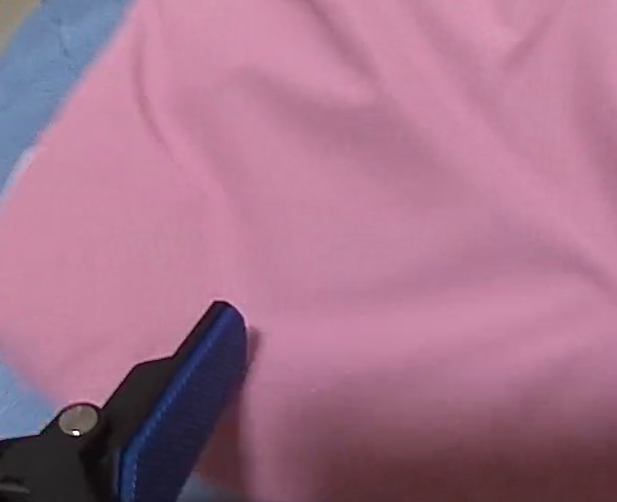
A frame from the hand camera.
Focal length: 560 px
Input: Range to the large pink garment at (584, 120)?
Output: 11.6 centimetres
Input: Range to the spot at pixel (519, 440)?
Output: 10.2 centimetres
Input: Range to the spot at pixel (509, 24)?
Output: 12.8 centimetres
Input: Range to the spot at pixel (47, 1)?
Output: 36.8 centimetres
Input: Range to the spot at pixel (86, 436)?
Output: 7.9 centimetres
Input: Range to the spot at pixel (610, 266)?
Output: 10.7 centimetres
